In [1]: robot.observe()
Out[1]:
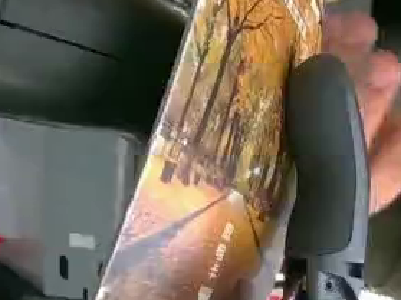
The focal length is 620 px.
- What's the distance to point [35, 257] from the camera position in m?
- Approximately 1.29 m.
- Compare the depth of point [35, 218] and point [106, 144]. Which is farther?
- Point [106, 144].
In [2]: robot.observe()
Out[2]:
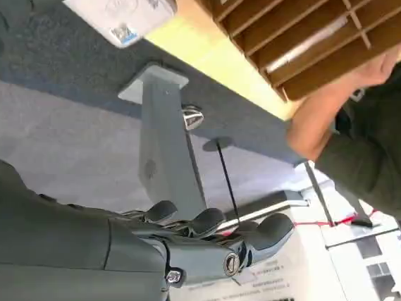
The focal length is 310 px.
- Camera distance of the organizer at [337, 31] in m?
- Approximately 0.30 m.
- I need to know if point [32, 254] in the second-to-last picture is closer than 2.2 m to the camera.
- Yes.
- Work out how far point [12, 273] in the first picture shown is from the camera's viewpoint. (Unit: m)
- Approximately 1.33 m.
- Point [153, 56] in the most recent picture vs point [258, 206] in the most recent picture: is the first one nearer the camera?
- Yes.
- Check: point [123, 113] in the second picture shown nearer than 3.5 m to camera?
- Yes.
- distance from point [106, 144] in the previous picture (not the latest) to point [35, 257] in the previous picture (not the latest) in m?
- Approximately 0.36 m.
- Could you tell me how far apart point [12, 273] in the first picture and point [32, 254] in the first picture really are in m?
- Approximately 0.07 m.
